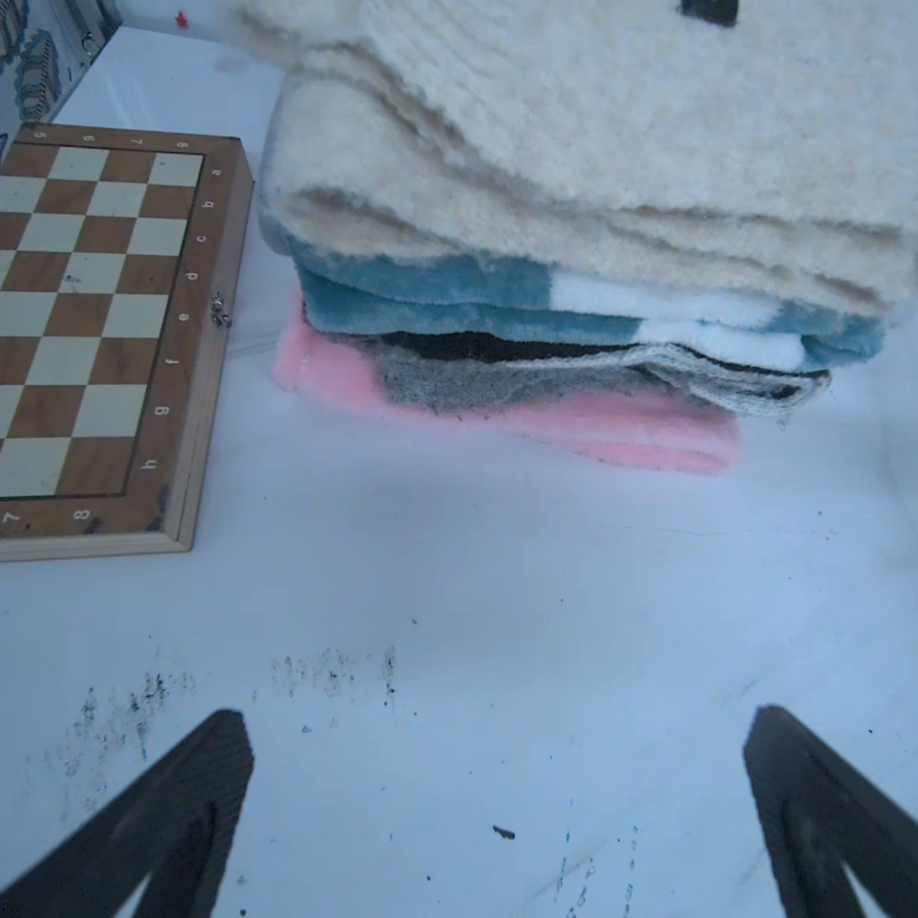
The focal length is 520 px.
Is the wooden chessboard at pixel <37, 334> left or right of the gripper, and by how much? Tell me briefly.
=> Roughly 22.1 cm to the left.
Break down the path from the hand to the folded cream blanket at pixel <649, 158> into its three gripper-frame parts. Answer in a sentence.
=> That's 3.8 cm to the right, 9.0 cm up and 8.8 cm forward.
In the wrist image, what vertical offset does the wooden chessboard at pixel <37, 334> have from the end effector's pointing axis? Tell me briefly.
=> Should be 2.3 cm up.
What's the forward offset of the wooden chessboard at pixel <37, 334> from the fingertips along the tool axis? Answer in a sentence.
=> That'd be 17.8 cm.
